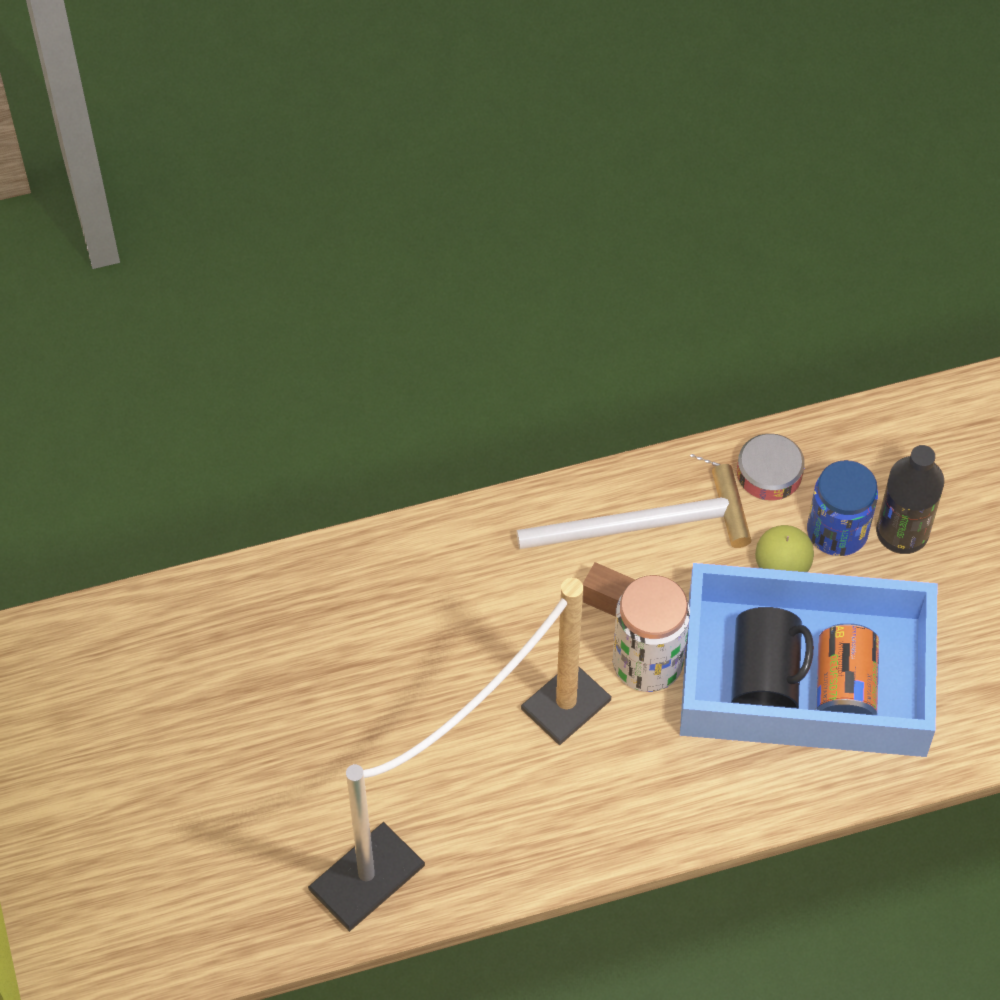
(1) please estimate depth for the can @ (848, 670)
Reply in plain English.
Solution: Looking through the camera, the can @ (848, 670) is about 10.2ft away.
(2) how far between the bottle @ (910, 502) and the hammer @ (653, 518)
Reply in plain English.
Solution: The vector from the bottle @ (910, 502) to the hammer @ (653, 518) has a length of 1.1ft.
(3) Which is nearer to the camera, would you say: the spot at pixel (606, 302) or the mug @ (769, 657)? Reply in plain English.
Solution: Of the spot at pixel (606, 302) and the mug @ (769, 657), the shallower in depth is the mug @ (769, 657).
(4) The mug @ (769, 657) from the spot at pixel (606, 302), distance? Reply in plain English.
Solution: The distance from the mug @ (769, 657) to the spot at pixel (606, 302) is 4.8ft.
